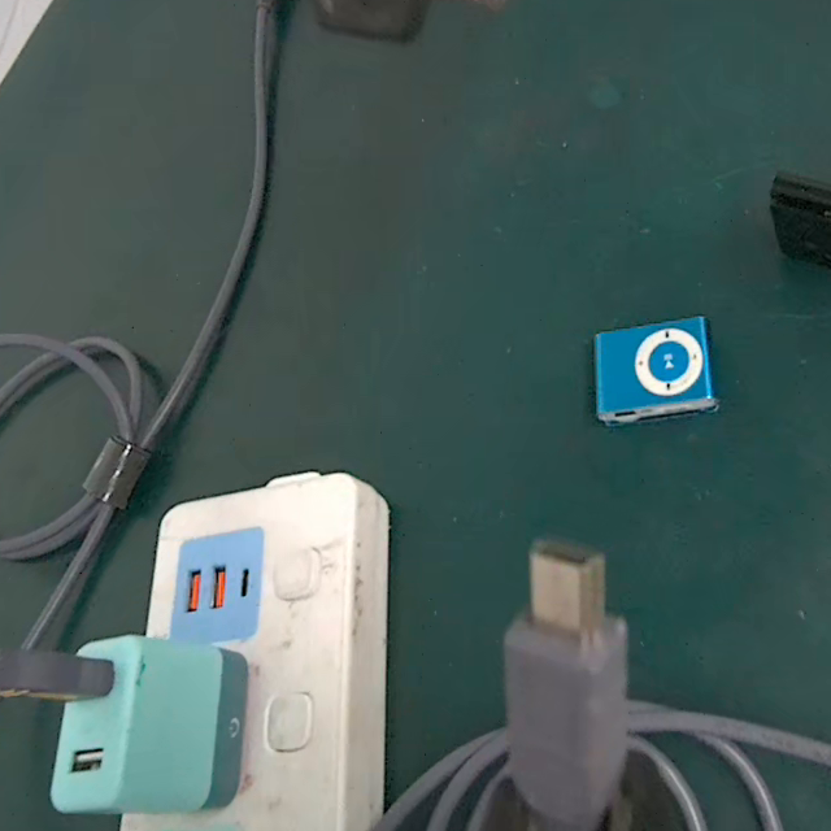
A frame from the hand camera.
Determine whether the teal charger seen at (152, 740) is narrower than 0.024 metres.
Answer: no
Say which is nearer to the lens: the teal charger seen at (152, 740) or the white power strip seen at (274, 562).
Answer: the teal charger
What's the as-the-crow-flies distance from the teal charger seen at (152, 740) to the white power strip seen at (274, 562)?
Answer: ~2.6 inches
